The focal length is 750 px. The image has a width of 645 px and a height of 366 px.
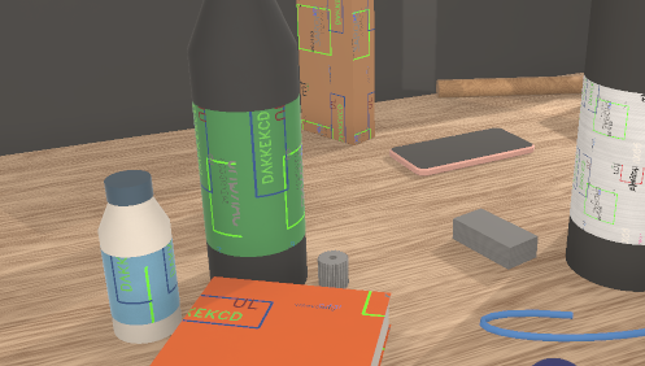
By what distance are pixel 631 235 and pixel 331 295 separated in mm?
224

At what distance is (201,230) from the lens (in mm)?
674

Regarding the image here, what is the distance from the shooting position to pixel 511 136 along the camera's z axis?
33.17 inches

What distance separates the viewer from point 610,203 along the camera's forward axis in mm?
536

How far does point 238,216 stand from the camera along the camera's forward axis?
0.532 metres

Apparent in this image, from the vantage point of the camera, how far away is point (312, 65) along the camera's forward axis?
33.94 inches

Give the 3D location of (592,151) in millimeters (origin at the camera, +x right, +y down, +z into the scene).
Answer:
(198, -23, 537)

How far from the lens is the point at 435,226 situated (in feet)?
2.179

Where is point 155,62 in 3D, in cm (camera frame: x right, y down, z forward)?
(-20.4, -14.7, 91.7)

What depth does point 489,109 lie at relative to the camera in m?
0.960

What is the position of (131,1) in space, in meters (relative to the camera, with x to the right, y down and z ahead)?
(-0.223, -0.213, 0.881)

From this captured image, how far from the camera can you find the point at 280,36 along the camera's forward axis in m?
0.499

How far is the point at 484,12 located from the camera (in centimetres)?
105.2
